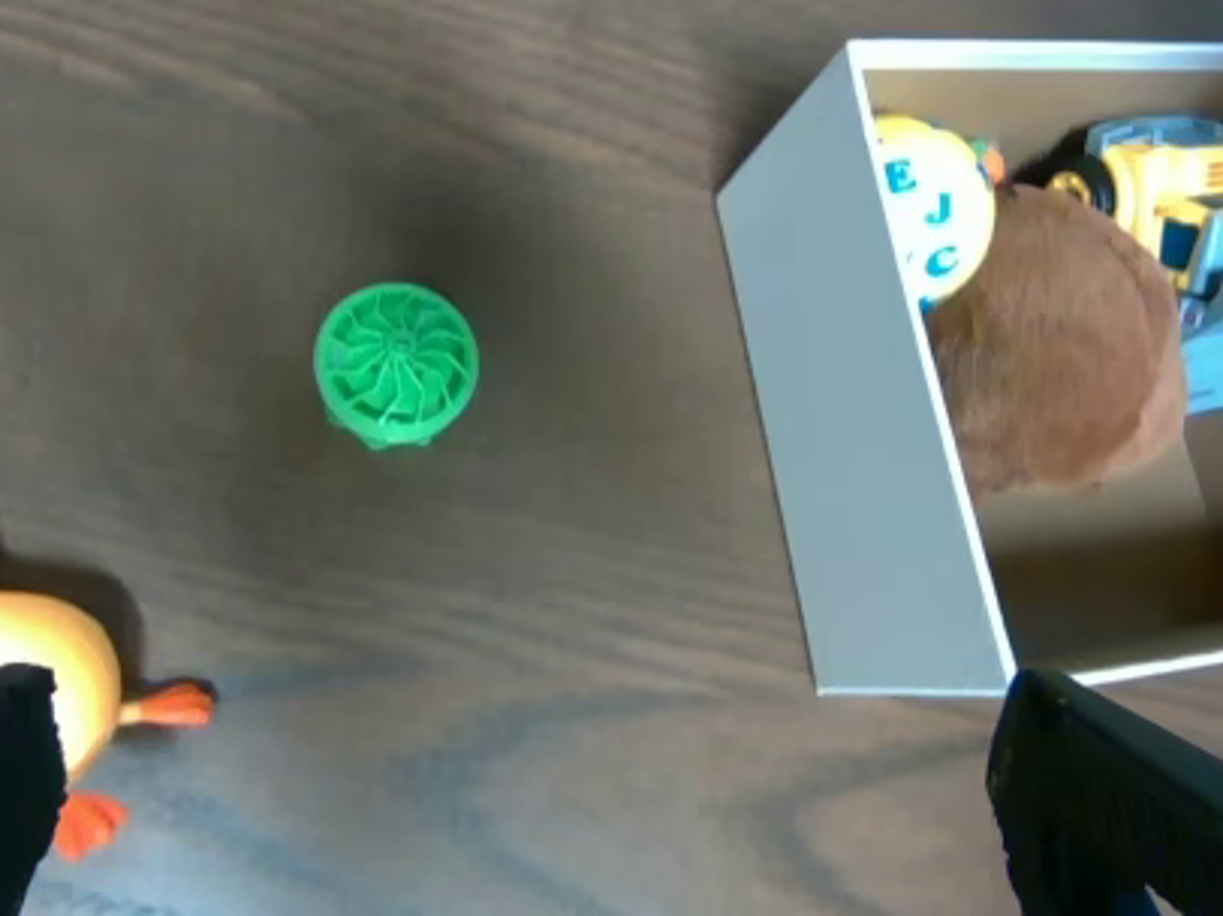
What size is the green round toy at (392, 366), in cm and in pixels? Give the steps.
True span ≈ 5.1 cm
Opposite edges: (314, 366), (477, 366)
Span in the image = 477 - 314 = 163 px
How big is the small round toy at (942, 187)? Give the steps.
True span ≈ 4.8 cm
Opposite edges: (933, 129), (958, 283)
Span in the image = √((958 - 933)² + (283 - 129)²) = 156 px
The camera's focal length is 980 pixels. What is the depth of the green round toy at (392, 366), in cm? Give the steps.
Distance = focal length · true span / span in the image = 980 · 5.1 / 163 = 30.7 cm
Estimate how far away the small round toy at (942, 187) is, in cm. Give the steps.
Distance = focal length · true span / span in the image = 980 · 4.8 / 156 = 30.2 cm
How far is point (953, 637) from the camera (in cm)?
26.0
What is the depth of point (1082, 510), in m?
0.371
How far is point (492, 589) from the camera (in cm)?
31.9
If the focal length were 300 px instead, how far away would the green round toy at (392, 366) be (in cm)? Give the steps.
Distance = focal length · true span / span in the image = 300 · 5.1 / 163 = 9.4 cm
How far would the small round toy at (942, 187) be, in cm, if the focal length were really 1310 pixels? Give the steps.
Distance = focal length · true span / span in the image = 1310 · 4.8 / 156 = 40.3 cm
